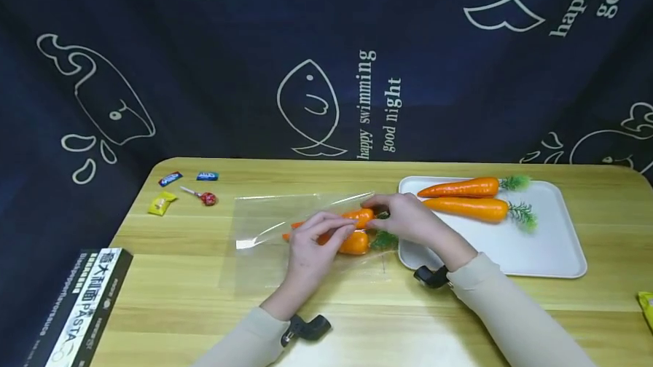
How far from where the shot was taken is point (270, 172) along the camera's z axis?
2.327 ft

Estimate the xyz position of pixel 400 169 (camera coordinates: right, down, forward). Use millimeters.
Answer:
(150, -31, 683)

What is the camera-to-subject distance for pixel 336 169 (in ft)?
2.293

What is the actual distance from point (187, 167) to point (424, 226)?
1.685ft

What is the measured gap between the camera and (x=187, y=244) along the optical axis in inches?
24.31

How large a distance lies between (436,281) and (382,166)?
0.982 ft

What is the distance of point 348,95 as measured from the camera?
583 mm

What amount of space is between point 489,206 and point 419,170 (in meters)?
0.158

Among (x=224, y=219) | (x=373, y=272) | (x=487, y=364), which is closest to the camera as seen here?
(x=487, y=364)

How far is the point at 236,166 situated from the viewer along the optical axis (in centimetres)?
73.7

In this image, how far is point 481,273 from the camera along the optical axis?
406 mm

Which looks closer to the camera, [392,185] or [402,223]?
[402,223]

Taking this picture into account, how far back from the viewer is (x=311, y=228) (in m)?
0.491

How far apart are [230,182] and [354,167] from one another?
25.0 cm

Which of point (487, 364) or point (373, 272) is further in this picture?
point (373, 272)

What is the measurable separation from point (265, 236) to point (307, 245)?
0.147 m

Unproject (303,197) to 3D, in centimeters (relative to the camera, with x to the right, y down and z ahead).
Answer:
(-4.1, 3.0, 62.6)

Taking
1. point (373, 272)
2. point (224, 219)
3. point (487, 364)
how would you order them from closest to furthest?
point (487, 364) < point (373, 272) < point (224, 219)

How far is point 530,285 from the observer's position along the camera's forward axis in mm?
500

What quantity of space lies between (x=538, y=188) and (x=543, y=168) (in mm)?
83

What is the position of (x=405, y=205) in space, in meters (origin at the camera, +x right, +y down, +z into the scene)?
(0.119, 0.037, 0.508)

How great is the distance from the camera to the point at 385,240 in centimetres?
56.6

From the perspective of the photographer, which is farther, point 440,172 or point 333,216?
point 440,172
